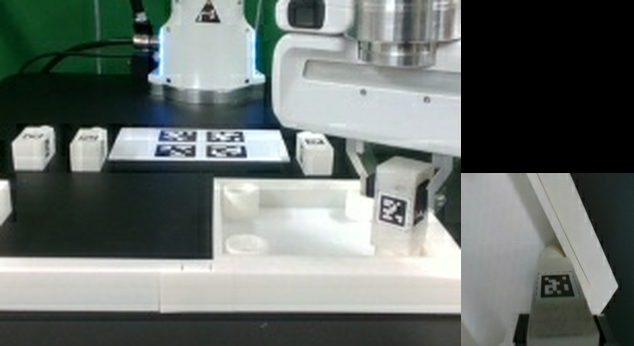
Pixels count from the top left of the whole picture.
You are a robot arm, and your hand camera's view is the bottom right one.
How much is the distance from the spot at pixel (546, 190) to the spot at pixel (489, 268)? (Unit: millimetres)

approx 84 millimetres

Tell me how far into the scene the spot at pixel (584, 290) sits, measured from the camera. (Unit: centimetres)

I'd estimate 12.1 centimetres.

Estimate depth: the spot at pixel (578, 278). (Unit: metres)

Roughly 0.119 metres from the viewpoint.

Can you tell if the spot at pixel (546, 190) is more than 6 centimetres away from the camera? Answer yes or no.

Yes.

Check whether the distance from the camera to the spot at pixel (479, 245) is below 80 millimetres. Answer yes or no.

No.

